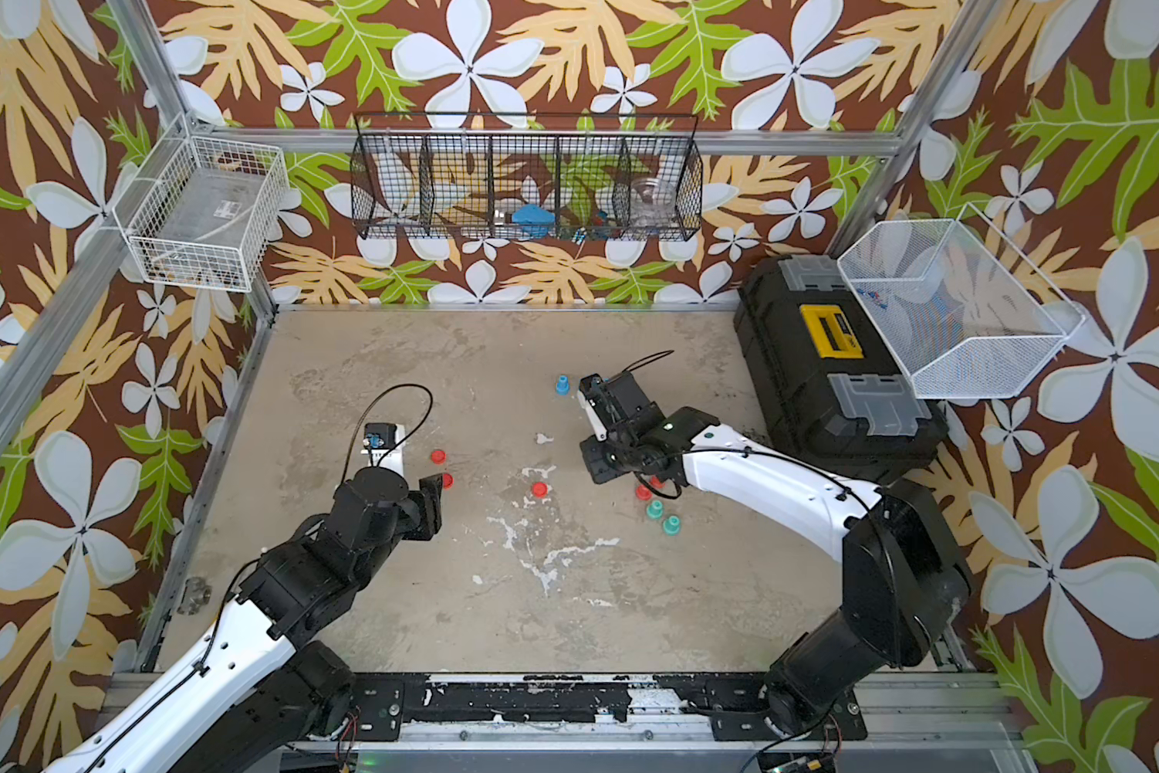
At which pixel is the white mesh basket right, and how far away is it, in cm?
(963, 316), 83.5 cm
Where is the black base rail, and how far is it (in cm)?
(732, 707), 75.7 cm
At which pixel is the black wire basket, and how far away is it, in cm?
(532, 177), 102.1 cm
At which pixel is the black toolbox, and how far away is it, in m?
(821, 374), 0.897 m
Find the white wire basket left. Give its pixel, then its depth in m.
(192, 210), 0.875 m
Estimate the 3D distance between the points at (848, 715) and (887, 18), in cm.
97.4
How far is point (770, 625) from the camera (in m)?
0.832
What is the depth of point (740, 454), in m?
0.573
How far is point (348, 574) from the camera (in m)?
0.550
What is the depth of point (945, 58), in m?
0.847
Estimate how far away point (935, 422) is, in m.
0.844
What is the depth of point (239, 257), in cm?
78.1
